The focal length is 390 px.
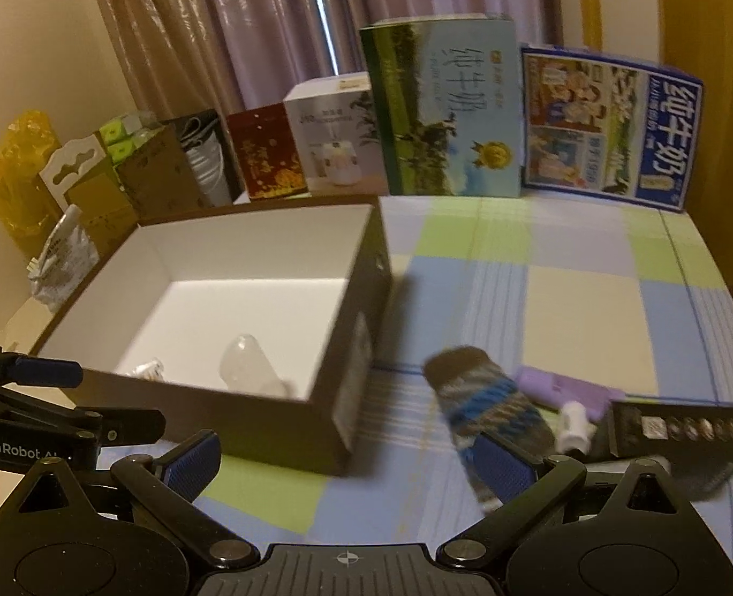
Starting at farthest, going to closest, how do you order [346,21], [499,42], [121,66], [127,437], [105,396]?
[121,66]
[346,21]
[499,42]
[105,396]
[127,437]

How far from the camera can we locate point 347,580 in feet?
0.155

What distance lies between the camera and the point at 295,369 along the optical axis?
39.9cm

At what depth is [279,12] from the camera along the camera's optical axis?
1.198 m

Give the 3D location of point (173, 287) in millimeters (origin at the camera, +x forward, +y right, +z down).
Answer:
(545, -285, -20)

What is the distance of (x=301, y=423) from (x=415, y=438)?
0.397 ft

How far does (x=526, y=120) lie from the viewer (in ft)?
1.688

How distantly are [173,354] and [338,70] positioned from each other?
4.191 feet

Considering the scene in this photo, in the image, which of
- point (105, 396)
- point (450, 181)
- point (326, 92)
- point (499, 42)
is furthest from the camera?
point (450, 181)

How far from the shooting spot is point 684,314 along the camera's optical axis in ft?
1.181

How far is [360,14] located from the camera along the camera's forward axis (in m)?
1.154

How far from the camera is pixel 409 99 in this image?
1.647 feet

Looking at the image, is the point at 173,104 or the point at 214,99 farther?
the point at 173,104

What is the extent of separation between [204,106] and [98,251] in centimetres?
85.4

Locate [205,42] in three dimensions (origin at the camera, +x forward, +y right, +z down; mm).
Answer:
(1275, -622, -1048)

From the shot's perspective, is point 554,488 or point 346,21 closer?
point 554,488

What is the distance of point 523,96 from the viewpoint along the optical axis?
491mm

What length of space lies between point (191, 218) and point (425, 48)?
0.370 metres

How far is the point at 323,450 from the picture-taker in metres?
0.272

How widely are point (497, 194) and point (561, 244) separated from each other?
0.141m

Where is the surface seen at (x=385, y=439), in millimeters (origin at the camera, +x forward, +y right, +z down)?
(328, 17, 121)

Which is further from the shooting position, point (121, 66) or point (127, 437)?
point (121, 66)

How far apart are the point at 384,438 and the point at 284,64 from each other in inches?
60.68
